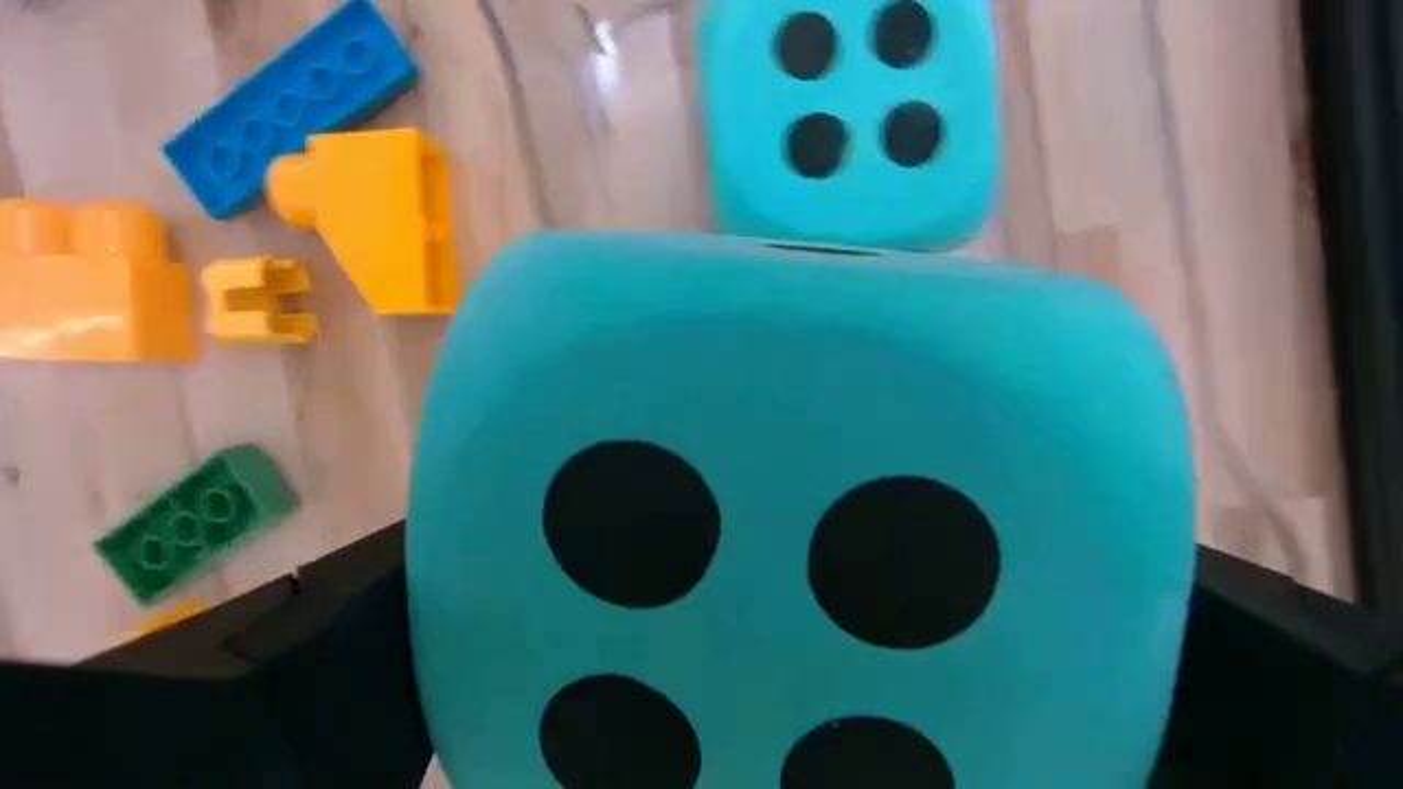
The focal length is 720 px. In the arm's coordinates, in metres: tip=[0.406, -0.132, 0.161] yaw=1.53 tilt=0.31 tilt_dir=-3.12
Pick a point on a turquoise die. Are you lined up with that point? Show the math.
Turquoise die: at (801, 527)
Going straight down, the gripper lands at: (771, 519)
Gap right in the picture: about 0.000 m
Gap up in the picture: about 0.009 m
Picture right, in the arm's axes = (cos(yaw), sin(yaw)) = (cos(1.53), sin(1.53)) = (0.041, 0.999)
Picture up, in the arm's axes = (-sin(yaw), cos(yaw)) = (-0.999, 0.041)
Move = gap right * picture right + gap up * picture up = 0.000 * (0.041, 0.999) + 0.009 * (-0.999, 0.041) = (-0.009, 0.000) m
Goal = tip + move = (0.406, -0.132) + (-0.009, 0.000) = (0.397, -0.132) m
Distance to move = sqrt((-0.009)^2 + 0.000^2) = 0.009 m
Lined up (within 0.02 m)? 0.009 < 0.02, so yes
